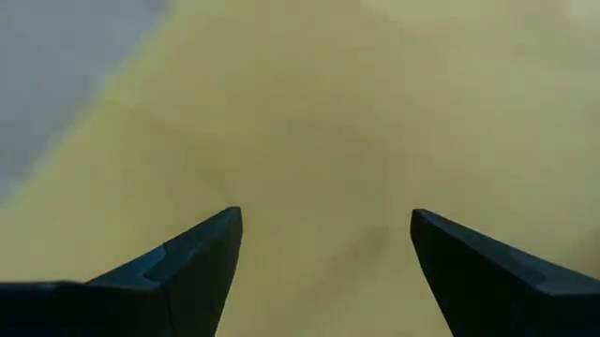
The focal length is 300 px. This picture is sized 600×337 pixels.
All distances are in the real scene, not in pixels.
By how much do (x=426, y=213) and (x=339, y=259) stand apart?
0.039 meters

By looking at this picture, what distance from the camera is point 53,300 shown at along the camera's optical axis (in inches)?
1.33

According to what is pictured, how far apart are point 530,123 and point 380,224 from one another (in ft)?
0.215

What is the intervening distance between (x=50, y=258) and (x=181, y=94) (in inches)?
3.33

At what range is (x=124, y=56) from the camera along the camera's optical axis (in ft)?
0.347

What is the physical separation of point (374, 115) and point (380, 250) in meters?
0.052

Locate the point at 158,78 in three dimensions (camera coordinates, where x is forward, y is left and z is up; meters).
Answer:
(0.108, 0.051, 0.033)

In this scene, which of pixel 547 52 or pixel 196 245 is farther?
pixel 547 52

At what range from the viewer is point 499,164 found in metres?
0.112

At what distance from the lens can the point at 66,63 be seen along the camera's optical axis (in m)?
0.105

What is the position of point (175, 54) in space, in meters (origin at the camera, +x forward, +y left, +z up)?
(0.107, 0.044, 0.041)

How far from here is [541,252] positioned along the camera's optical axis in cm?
11.6

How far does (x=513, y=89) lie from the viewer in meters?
0.107

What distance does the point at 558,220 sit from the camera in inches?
4.51

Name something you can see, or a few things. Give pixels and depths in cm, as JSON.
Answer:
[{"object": "yellow sheet", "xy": [319, 140], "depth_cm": 11.2}]

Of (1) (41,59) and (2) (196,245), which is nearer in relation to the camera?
(2) (196,245)

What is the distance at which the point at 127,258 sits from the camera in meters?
0.119

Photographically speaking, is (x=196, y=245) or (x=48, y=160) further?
(x=48, y=160)
